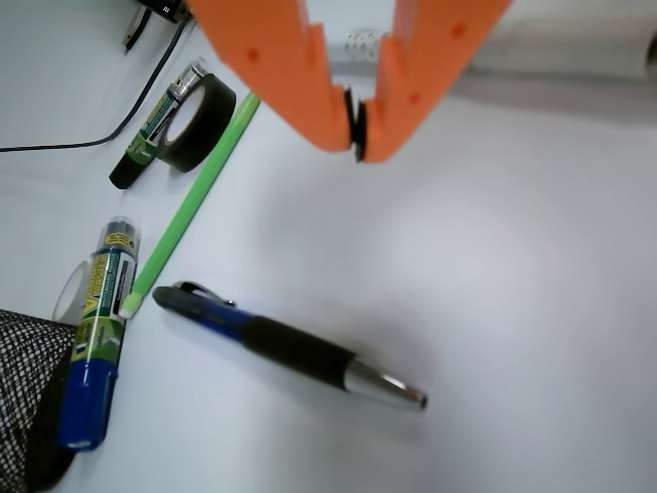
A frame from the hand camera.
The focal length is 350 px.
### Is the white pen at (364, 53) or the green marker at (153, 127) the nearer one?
the white pen

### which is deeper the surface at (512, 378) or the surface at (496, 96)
the surface at (496, 96)

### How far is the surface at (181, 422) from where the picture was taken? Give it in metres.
0.120 m

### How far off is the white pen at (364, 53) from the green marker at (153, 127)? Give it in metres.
0.200 m

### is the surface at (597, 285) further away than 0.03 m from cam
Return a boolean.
true

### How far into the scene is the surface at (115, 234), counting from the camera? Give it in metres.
0.210 m

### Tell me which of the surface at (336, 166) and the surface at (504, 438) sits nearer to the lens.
the surface at (504, 438)

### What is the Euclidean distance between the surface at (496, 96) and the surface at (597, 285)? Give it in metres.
0.053 m

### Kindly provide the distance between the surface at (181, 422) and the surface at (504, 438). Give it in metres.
0.103 m

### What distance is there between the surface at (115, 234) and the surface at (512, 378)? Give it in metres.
0.216 m

